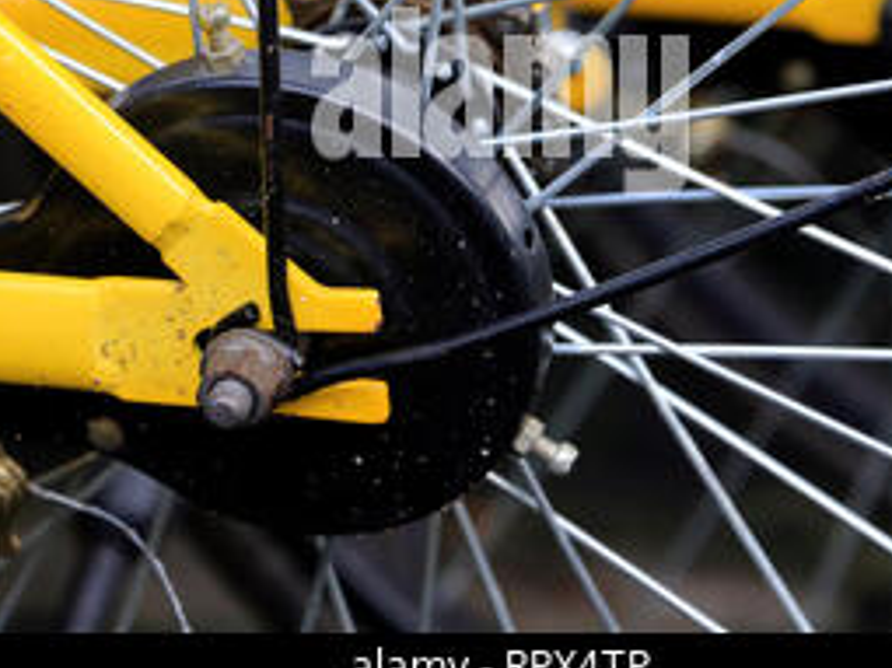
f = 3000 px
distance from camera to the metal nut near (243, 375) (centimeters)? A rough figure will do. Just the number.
64
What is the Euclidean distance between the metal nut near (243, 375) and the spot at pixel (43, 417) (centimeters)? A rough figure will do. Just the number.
8
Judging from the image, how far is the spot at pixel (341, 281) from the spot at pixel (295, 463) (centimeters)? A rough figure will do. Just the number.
5
